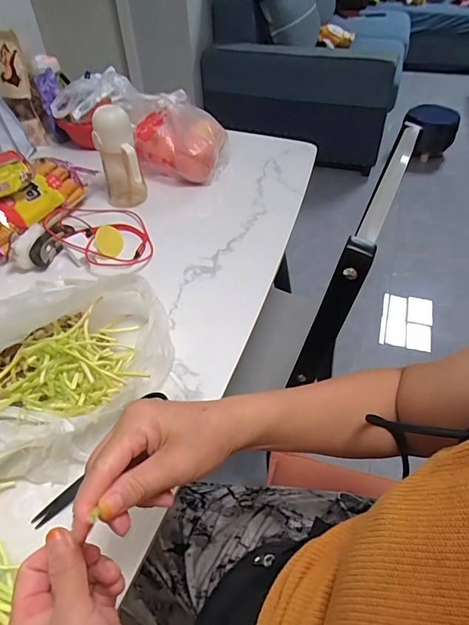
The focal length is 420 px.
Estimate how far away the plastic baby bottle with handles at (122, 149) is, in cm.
75.4
